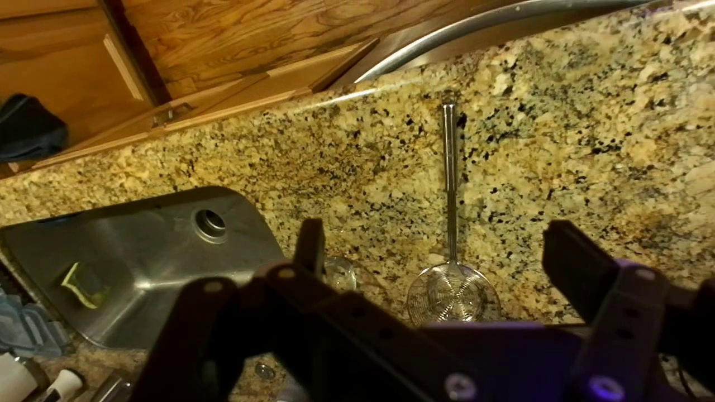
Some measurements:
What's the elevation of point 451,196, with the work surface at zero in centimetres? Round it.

2

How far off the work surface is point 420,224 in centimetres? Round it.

0

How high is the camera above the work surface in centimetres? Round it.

52

